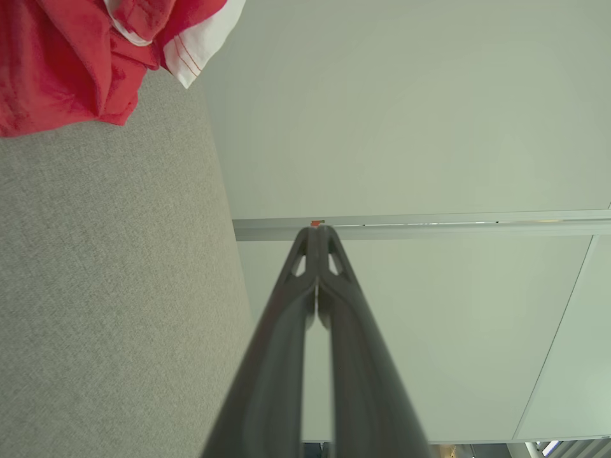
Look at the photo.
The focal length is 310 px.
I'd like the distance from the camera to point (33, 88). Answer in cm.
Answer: 13.8 cm
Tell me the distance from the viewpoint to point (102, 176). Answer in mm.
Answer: 201 mm
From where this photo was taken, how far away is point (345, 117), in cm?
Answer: 68.9 cm
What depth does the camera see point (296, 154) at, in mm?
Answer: 737 mm
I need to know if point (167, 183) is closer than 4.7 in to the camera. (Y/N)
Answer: N
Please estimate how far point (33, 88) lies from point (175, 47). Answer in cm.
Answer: 9.9 cm
